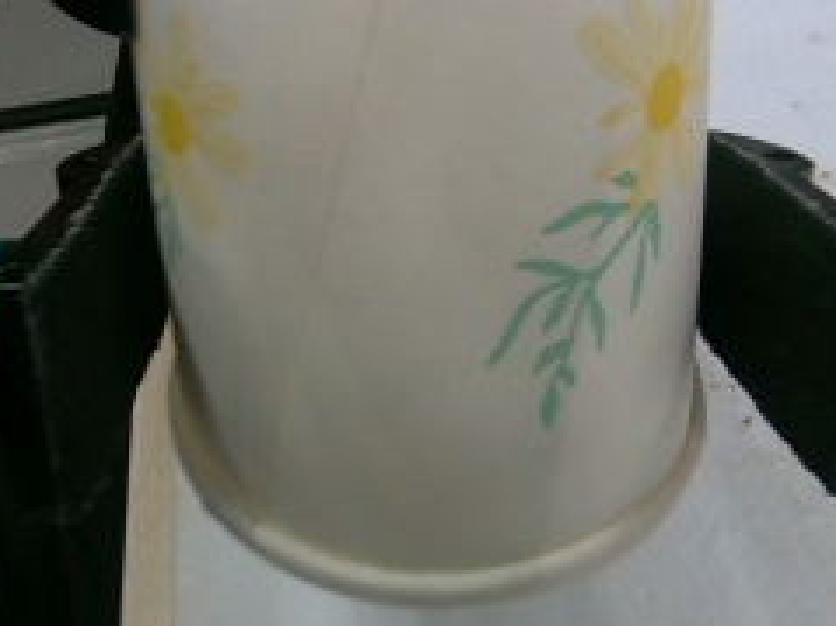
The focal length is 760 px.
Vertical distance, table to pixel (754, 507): 0 mm
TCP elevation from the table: 92 mm
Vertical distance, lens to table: 176 mm
